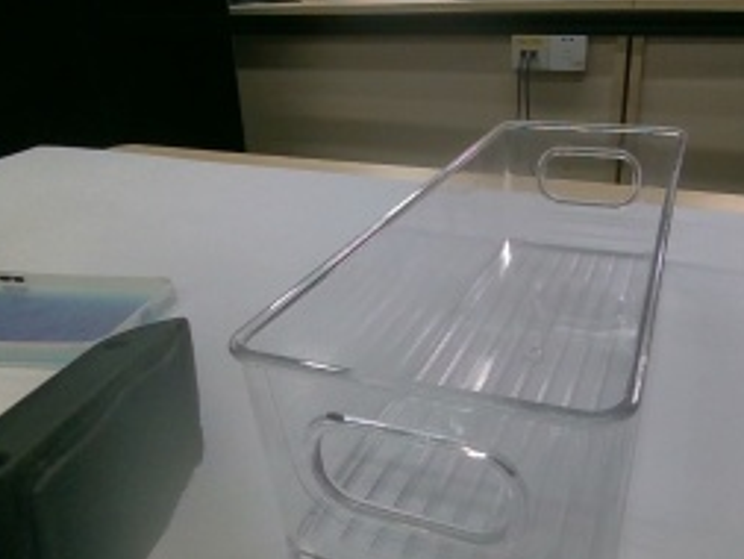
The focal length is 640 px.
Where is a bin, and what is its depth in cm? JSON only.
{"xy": [486, 351], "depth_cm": 28.6}
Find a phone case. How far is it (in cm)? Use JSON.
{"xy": [1, 316], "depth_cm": 33.7}
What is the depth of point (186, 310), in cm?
33.5
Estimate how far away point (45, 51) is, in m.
1.009
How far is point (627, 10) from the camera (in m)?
1.349
